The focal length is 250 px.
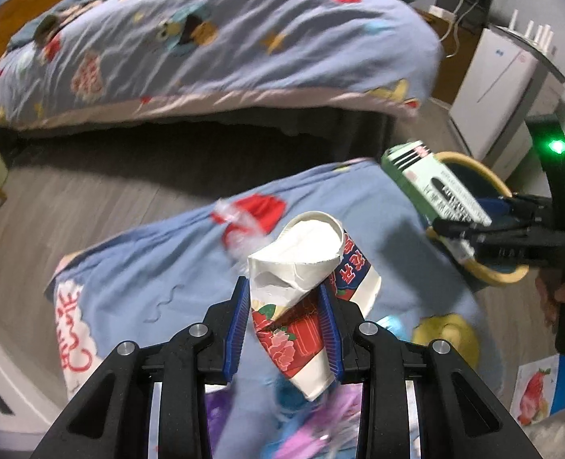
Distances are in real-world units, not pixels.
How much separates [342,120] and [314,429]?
0.51 metres

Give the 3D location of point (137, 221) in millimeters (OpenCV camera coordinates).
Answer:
(-372, -18, 556)

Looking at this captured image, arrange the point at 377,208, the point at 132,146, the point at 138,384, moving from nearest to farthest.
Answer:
the point at 138,384 < the point at 377,208 < the point at 132,146

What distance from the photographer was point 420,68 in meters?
0.27

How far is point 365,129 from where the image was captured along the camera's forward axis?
0.47 meters

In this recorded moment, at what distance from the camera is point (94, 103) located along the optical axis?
467mm

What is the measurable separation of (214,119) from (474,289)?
62.1cm

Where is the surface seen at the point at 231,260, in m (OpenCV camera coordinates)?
(-0.056, 0.034, 0.268)

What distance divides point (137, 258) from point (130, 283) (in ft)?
0.10

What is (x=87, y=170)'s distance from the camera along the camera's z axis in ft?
2.10

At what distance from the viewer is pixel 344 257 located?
150 millimetres

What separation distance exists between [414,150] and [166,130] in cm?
79.0

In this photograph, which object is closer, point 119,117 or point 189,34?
point 189,34

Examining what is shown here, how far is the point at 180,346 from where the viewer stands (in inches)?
2.55

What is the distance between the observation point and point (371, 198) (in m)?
0.33

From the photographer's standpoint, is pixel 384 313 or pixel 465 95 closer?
pixel 384 313

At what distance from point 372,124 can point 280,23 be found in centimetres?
27.5

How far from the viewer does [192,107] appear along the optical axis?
445 mm

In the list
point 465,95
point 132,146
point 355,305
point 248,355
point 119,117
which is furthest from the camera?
point 465,95

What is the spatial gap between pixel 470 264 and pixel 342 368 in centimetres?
29.5

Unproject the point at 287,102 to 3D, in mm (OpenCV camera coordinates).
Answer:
(9, -216, 383)

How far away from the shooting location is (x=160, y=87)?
43.3 centimetres
